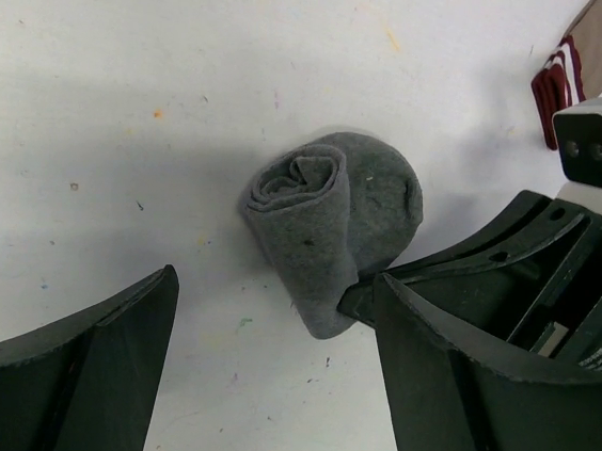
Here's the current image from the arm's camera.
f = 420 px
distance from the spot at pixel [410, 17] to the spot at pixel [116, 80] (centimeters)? Roughly 17.1 cm
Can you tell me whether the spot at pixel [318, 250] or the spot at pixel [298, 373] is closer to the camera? The spot at pixel [318, 250]
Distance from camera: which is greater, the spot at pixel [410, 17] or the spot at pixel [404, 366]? The spot at pixel [410, 17]
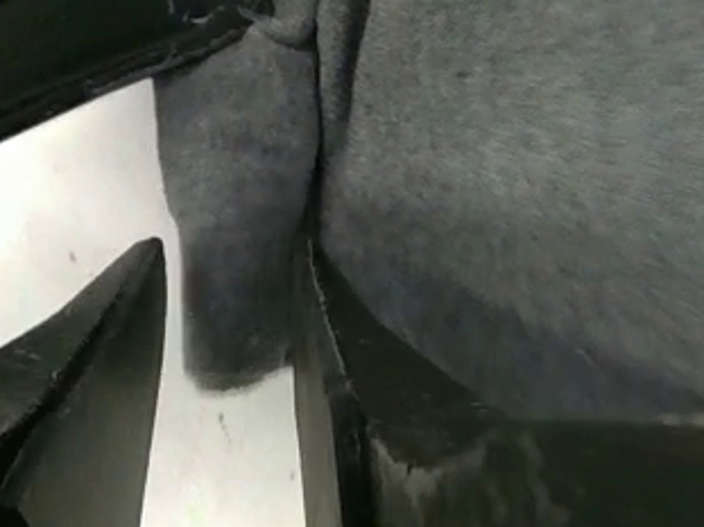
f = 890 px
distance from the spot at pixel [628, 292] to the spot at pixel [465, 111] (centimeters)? Roughly 3.6 cm
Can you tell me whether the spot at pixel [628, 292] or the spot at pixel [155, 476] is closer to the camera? The spot at pixel [628, 292]
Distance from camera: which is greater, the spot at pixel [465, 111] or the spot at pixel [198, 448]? The spot at pixel [198, 448]
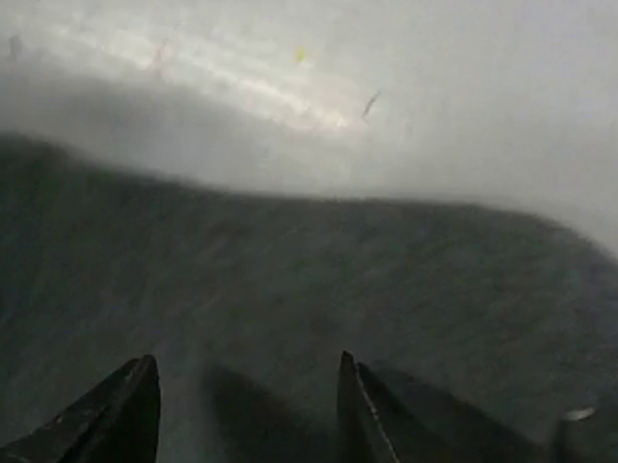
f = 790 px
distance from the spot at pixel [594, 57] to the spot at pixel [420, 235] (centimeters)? Roughly 4.8 cm
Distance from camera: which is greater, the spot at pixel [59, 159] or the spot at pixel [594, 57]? The spot at pixel [59, 159]
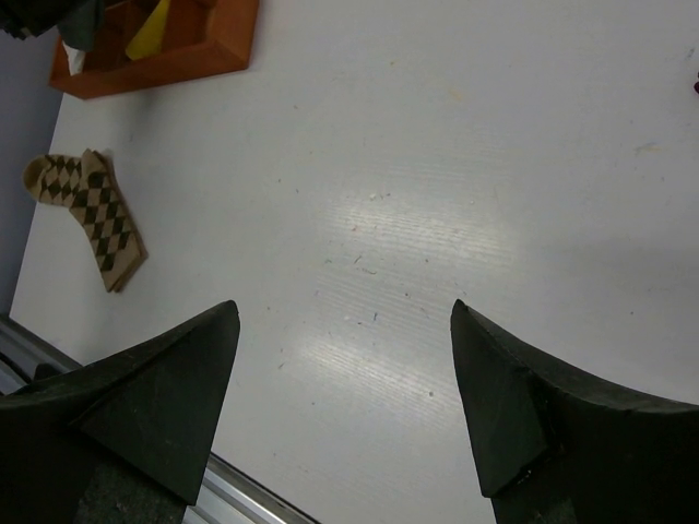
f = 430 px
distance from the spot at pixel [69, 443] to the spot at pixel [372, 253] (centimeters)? Roughly 30.9 cm
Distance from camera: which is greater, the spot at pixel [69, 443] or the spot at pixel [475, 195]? The spot at pixel [475, 195]
